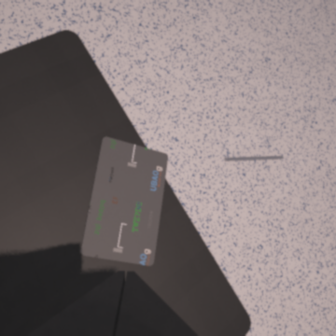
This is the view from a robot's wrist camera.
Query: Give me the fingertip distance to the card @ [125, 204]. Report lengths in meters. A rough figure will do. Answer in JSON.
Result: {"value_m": 0.10}
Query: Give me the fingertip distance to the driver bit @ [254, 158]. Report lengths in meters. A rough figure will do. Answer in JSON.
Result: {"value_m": 0.19}
